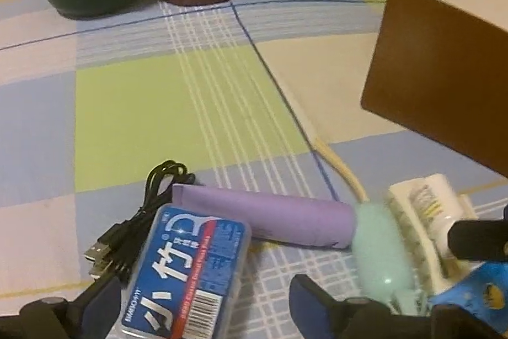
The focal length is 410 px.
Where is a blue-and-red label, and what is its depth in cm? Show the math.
Location: (191, 259)
Edge pixels: (141, 262), (230, 288)
Apparent size = sqrt((230 - 141)^2 + (288 - 262)^2) = 93 px
Physical size ≈ 4.8 cm
Depth = focal length * physical size / apparent size = 410 * 4.8 / 93 = 21.2 cm
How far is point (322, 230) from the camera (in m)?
0.236
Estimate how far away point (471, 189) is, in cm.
27.4
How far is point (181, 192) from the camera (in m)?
0.236
